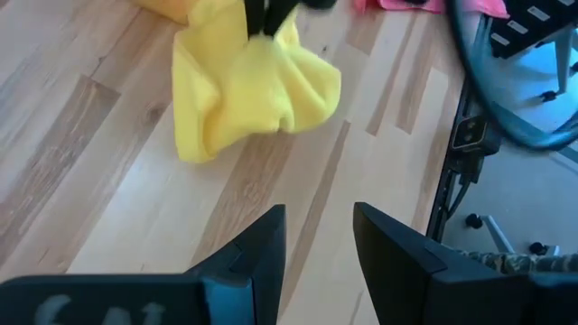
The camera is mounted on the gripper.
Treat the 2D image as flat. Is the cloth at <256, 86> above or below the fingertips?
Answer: above
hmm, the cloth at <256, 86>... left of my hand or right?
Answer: left
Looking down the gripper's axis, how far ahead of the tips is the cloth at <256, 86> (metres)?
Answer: 0.117
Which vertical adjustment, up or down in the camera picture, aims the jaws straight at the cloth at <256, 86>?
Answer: up
